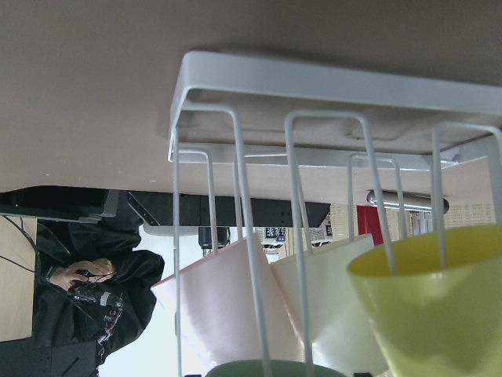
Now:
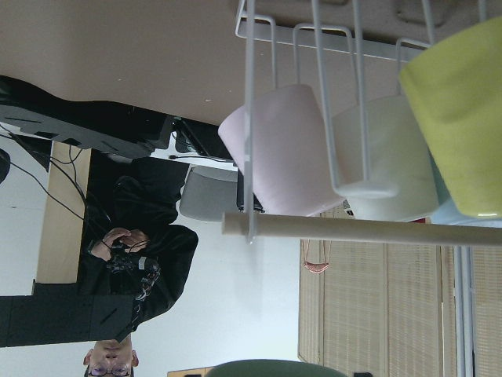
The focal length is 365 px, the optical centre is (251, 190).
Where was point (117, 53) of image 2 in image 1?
[36, 162]
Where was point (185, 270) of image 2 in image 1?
[153, 296]
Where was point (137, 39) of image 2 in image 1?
[57, 154]
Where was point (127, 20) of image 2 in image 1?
[39, 144]
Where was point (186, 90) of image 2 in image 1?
[126, 177]
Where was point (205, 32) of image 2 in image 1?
[134, 148]
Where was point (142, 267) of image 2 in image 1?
[104, 303]
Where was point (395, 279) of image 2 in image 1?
hidden
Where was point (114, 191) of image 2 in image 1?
[69, 223]
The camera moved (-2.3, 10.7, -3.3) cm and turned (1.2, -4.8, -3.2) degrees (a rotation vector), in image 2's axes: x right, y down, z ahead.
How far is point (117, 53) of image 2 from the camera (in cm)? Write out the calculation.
Match in image 1: (36, 162)
Lens distortion: small
With the camera's turn undone = (36, 162) rotated by (-1.2, 4.8, 3.2) degrees = (77, 160)
Parallax in y = 160 - 53 = 107 px
Pixels from centre = 160 - 190 = -30 px
Depth = (focal length × move down - pixels from centre × move ahead) / parallax = (365 × 10.7 - (-30) × (-3.3)) / 107 = (3905.5 - 99) / 107 = 3806.5 / 107 = 35.6 cm
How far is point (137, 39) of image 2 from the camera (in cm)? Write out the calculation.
Match in image 1: (57, 154)
Lens distortion: small
With the camera's turn undone = (57, 154) rotated by (-1.2, 4.8, 3.2) degrees = (97, 153)
Parallax in y = 153 - 39 = 114 px
Pixels from centre = 153 - 190 = -37 px
Depth = (focal length × move down - pixels from centre × move ahead) / parallax = (365 × 10.7 - (-37) × (-3.3)) / 114 = (3905.5 - 122.1) / 114 = 3783.4 / 114 = 33.2 cm
